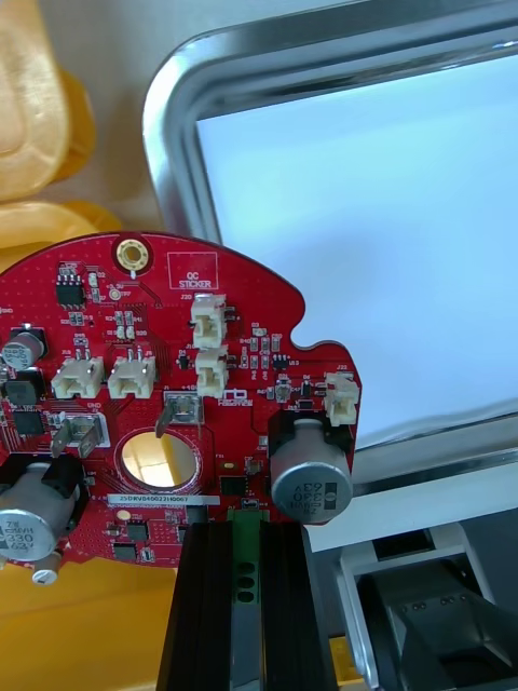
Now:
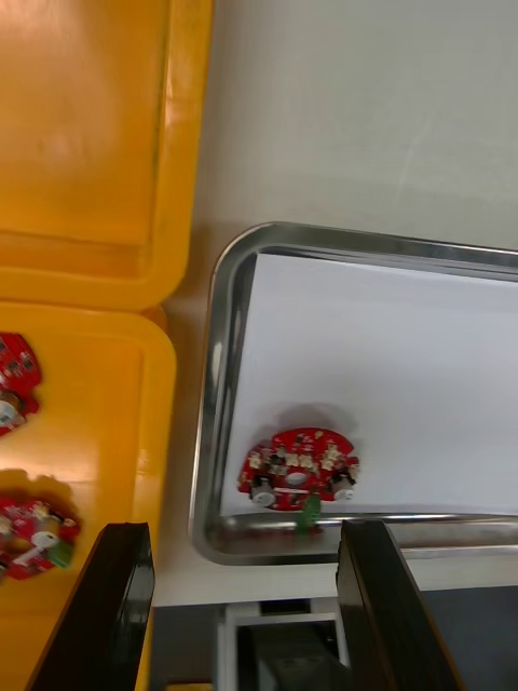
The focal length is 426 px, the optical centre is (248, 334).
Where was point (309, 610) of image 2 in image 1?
[432, 545]
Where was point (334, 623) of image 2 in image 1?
[465, 556]
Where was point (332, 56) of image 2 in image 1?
out of view
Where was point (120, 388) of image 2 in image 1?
hidden
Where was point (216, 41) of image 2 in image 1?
out of view
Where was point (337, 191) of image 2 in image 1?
out of view
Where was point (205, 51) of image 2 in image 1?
out of view
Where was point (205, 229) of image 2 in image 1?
[130, 92]
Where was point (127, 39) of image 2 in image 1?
out of view
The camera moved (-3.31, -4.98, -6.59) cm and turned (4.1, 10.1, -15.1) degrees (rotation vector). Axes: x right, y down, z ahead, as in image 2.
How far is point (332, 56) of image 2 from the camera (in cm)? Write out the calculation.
In image 1: out of view, so can't triangulate
Depth ≈ 23.7 cm
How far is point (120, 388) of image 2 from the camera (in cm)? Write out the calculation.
In image 1: hidden, so can't triangulate
Depth ≈ 28.7 cm
